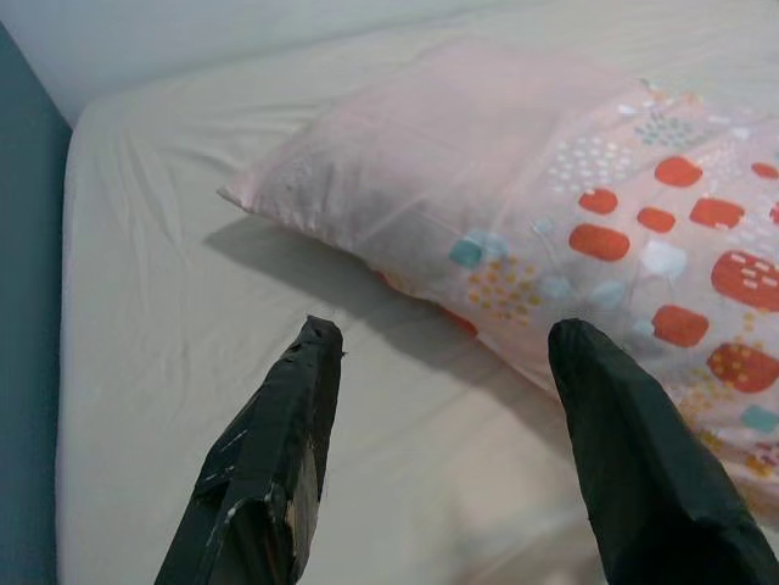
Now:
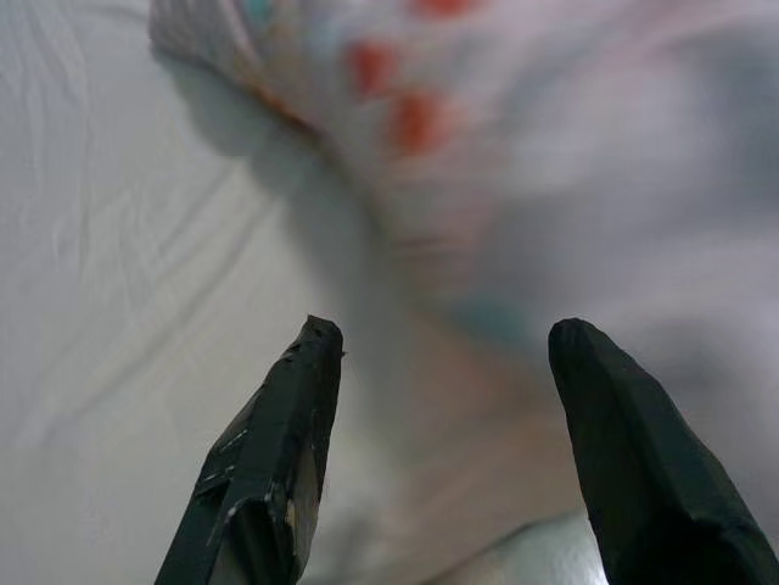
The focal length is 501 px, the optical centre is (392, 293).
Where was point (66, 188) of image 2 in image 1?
[169, 319]
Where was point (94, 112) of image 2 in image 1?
[188, 252]
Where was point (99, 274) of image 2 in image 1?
[198, 397]
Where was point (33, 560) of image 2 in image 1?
out of view
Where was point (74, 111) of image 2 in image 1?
[172, 249]
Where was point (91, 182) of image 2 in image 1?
[189, 315]
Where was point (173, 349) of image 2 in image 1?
hidden
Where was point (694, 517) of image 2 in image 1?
on the gripper
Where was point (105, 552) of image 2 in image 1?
out of view
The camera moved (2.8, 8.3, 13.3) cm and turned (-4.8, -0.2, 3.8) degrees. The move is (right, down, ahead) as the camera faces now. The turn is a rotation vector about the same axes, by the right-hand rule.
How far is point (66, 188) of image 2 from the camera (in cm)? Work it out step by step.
Same point in image 1: (169, 319)
Lens distortion: small
Corrected for the turn = (169, 319) rotated by (4.8, 0.2, -3.8) degrees = (172, 292)
Parallax in x = 172 − 66 = 106 px
Pixels from centre = 172 − 392 = -220 px
Depth = (focal length × move right − pixels from centre × move ahead) / parallax = (501 × 2.8 − (-220) × 13.3) / 106 = (1402.8 − (-2926)) / 106 = 4328.8 / 106 = 40.8 cm
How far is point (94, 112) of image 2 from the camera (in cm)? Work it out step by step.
Same point in image 1: (188, 252)
Lens distortion: small
Corrected for the turn = (188, 252) rotated by (4.8, 0.2, -3.8) degrees = (184, 223)
Parallax in y = 223 − 112 = 111 px
Pixels from centre = 223 − 293 = -70 px
Depth = (focal length × move down − pixels from centre × move ahead) / parallax = (501 × 8.3 − (-70) × 13.3) / 111 = (4158.3 − (-931)) / 111 = 5089.3 / 111 = 45.8 cm
